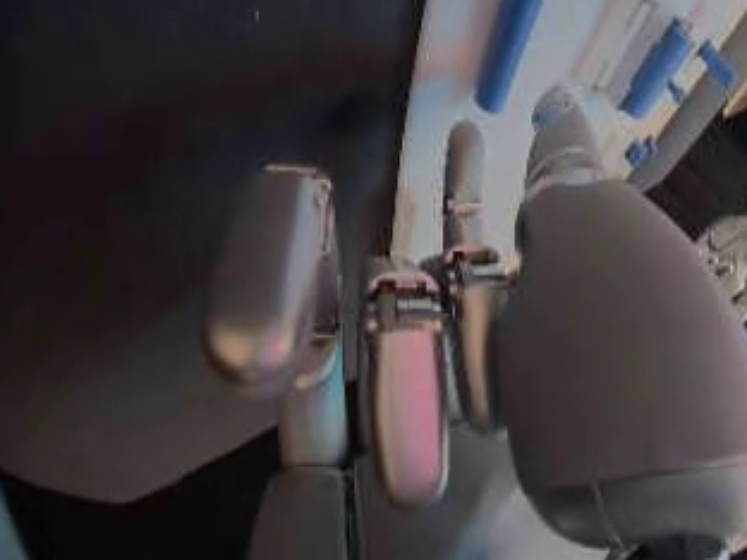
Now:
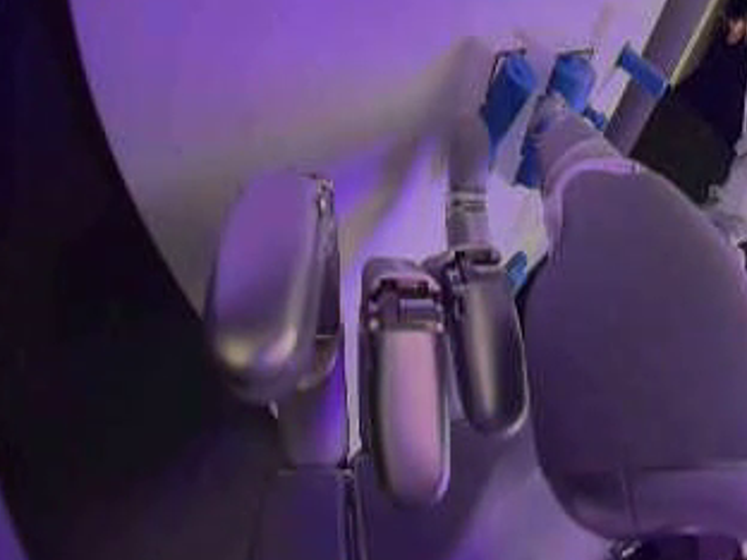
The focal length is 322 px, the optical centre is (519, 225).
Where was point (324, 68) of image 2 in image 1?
out of view
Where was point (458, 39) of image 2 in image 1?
out of view
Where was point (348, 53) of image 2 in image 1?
out of view
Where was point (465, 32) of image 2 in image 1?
out of view
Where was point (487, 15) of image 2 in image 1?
out of view
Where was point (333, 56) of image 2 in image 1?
out of view
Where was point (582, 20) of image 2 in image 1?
out of view
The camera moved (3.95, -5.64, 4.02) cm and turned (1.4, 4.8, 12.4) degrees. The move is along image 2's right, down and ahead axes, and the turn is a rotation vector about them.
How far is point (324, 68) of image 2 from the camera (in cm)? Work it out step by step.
In image 1: out of view, so can't triangulate
Estimated depth: about 7.3 cm
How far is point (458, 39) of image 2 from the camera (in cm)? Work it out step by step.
In image 1: out of view, so can't triangulate
Estimated depth: about 10.9 cm
